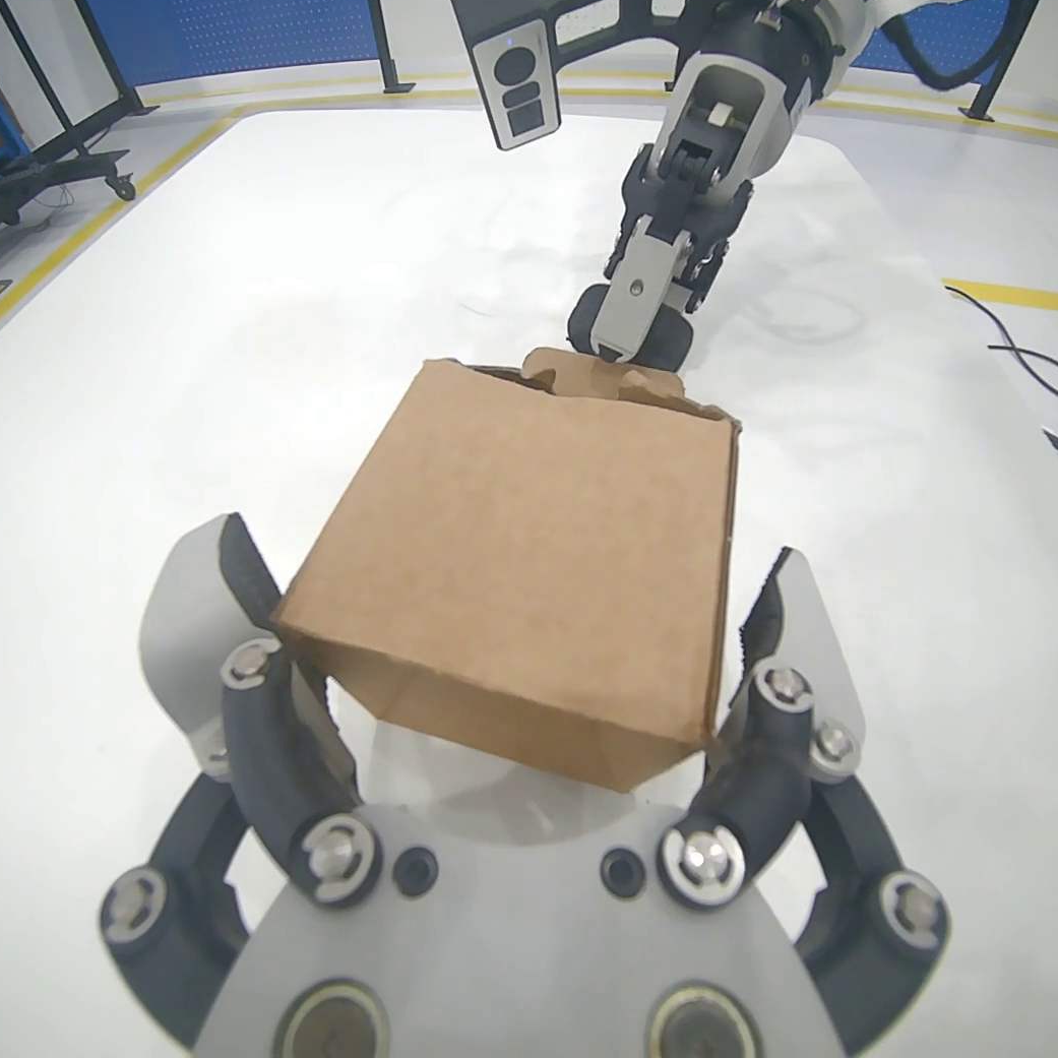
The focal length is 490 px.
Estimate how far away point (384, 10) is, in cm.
212.9
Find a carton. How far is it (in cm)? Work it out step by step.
Position in the image: (537, 556)
Edge pixels: (342, 495), (724, 608)
Size in the image = √((724 - 342)² + (608 - 495)²) = 398 px
Actual size ≈ 8.3 cm
Distance from the camera = focal length × actual size / size in the image = 490 × 8.3 / 398 = 10.2 cm
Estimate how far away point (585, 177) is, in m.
0.38
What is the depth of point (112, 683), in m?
0.16
